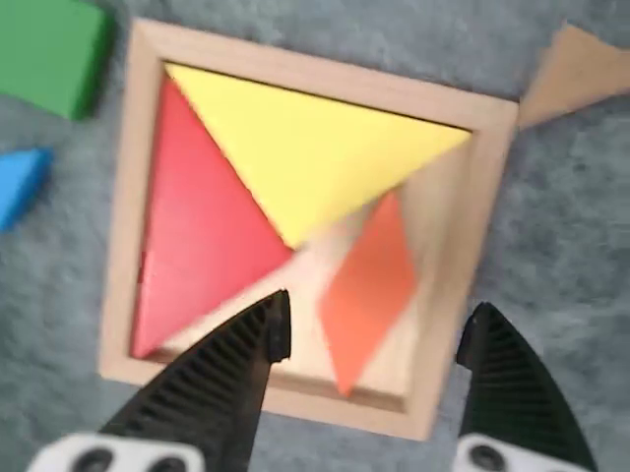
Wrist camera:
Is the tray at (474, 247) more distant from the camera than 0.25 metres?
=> no
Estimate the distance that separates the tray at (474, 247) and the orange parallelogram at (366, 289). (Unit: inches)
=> Best guess: 1.5 inches.
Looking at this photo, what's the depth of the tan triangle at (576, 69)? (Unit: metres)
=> 0.138 metres or so.
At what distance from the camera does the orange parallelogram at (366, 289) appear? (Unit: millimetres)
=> The orange parallelogram at (366, 289) sits about 157 millimetres away.
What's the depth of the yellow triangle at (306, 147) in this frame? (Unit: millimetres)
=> I'd estimate 147 millimetres.
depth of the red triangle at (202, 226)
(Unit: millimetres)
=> Looks like 153 millimetres.
